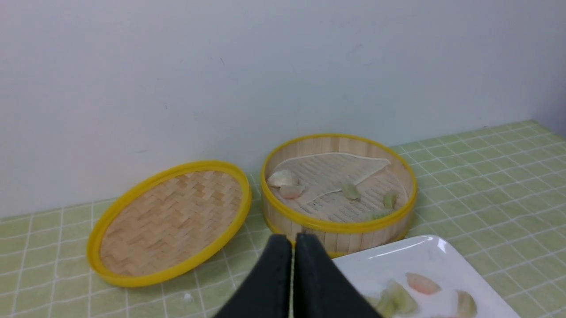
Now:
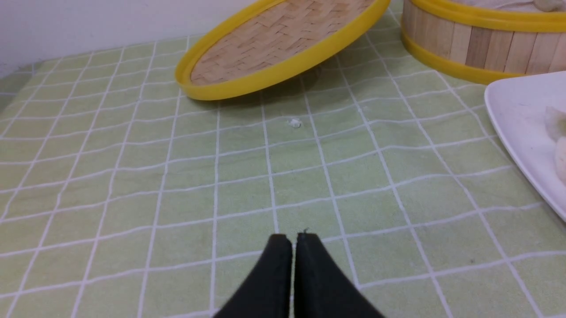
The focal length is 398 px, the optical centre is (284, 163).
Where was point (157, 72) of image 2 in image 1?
[67, 245]
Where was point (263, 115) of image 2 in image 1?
[163, 291]
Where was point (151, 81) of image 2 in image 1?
[62, 256]
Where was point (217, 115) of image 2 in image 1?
[125, 292]
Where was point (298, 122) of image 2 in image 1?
[190, 296]
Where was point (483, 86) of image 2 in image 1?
hidden
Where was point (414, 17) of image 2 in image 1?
[268, 208]
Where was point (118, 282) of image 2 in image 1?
out of view
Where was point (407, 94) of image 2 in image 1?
hidden
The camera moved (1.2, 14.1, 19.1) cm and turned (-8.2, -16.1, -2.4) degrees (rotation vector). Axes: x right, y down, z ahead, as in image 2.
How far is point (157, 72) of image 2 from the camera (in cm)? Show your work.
Match in image 1: (67, 245)
Lens distortion: small
With the camera's turn undone = (67, 245) rotated by (8.2, 16.1, 2.4) degrees = (196, 176)
Parallax in y = 176 - 72 = 104 px
Pixels from centre = 176 - 163 = 13 px
Depth = (focal length * move down - pixels from centre * move ahead) / parallax = (398 * 14.1 - 13 * 19.1) / 104 = (5611.8 - 248.3) / 104 = 5363.5 / 104 = 51.6 cm
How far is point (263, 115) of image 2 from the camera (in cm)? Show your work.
Match in image 1: (163, 291)
Lens distortion: small
With the camera's turn undone = (163, 291) rotated by (8.2, 16.1, 2.4) degrees = (277, 224)
Parallax in y = 224 - 115 = 109 px
Pixels from centre = 224 - 163 = 61 px
Depth = (focal length * move down - pixels from centre * move ahead) / parallax = (398 * 14.1 - 61 * 19.1) / 109 = (5611.8 - 1165.1) / 109 = 4446.7 / 109 = 40.8 cm
